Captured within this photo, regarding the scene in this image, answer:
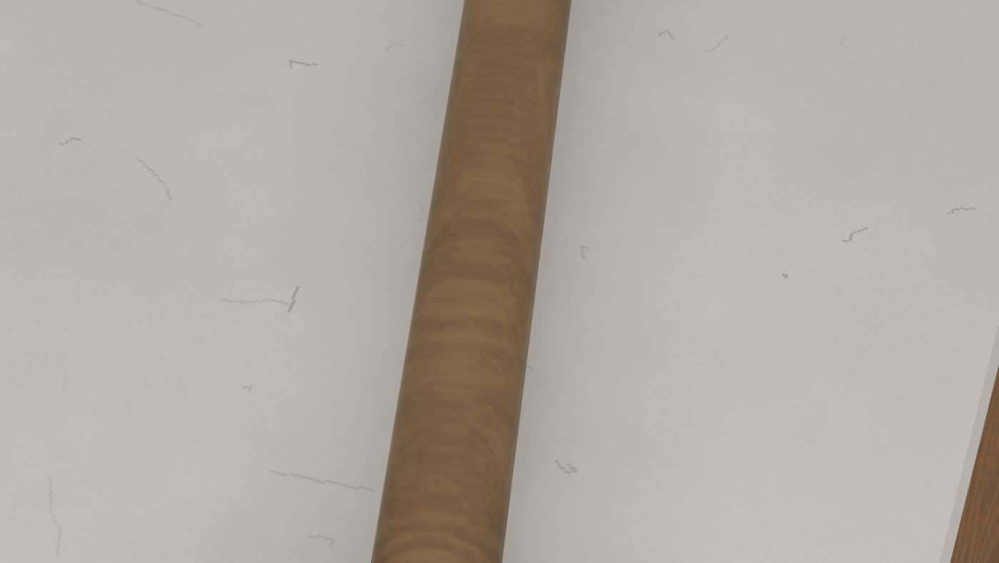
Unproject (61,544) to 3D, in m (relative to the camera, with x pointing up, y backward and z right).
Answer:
(-0.052, -0.500, -0.087)

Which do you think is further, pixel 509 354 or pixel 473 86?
pixel 473 86

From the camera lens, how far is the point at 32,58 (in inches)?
23.42

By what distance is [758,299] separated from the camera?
21.47 inches

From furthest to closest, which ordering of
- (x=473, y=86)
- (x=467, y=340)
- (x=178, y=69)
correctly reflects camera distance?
(x=178, y=69), (x=473, y=86), (x=467, y=340)

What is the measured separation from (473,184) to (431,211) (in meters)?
0.012

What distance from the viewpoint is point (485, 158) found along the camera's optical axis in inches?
21.16

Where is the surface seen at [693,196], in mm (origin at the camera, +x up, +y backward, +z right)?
(19, -566, 44)

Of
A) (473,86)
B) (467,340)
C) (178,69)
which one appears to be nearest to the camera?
(467,340)

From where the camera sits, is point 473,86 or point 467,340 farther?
point 473,86

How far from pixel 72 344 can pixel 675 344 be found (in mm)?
128

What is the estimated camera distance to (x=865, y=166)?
0.573m

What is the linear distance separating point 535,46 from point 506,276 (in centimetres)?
7.0

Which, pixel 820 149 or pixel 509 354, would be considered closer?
pixel 509 354

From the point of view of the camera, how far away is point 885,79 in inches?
23.31

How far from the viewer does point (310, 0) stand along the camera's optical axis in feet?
1.999

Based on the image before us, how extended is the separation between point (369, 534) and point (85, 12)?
0.171 m

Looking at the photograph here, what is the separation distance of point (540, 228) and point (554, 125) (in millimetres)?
33

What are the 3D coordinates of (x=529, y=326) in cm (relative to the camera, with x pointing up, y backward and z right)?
(-0.9, -52.0, 0.6)

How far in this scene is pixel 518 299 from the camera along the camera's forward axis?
20.36 inches

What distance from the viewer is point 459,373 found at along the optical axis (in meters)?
0.498

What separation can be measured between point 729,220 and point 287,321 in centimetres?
10.2

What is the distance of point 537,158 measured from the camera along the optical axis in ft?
1.787
